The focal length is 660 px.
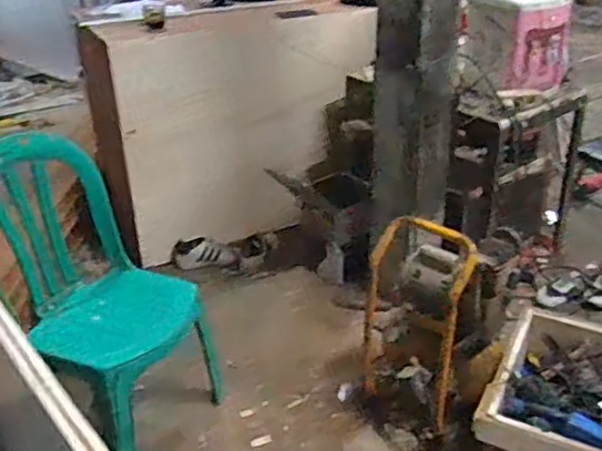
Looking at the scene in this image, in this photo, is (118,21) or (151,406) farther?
(118,21)

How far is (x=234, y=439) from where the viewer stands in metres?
1.84

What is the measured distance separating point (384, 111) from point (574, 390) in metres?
0.98

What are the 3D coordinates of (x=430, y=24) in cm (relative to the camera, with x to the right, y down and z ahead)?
(36.4, -56.3, 182.5)

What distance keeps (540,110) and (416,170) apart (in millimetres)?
426

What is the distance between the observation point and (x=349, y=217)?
231.7 cm

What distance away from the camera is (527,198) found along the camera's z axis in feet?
7.53

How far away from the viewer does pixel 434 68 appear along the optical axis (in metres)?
1.87

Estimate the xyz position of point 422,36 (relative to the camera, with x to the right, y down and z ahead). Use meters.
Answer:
(0.347, -0.539, 1.852)

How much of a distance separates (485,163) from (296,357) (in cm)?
87.2

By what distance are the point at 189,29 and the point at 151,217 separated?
0.68 m

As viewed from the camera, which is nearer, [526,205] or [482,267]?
[482,267]

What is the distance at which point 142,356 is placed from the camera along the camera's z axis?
5.341 ft

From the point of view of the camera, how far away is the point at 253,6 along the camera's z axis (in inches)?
95.20

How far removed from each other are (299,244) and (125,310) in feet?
2.80

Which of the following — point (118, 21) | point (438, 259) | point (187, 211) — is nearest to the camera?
point (438, 259)

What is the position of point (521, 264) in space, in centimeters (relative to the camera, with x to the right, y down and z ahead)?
(76.8, 13.4, 227.1)

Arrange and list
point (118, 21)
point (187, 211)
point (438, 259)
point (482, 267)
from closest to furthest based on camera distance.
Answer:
1. point (482, 267)
2. point (438, 259)
3. point (118, 21)
4. point (187, 211)

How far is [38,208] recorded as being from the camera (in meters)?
1.68

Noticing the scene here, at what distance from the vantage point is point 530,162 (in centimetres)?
220.9

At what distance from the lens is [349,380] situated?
195.6 centimetres

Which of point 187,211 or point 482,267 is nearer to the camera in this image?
point 482,267

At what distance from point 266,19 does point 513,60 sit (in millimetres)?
932
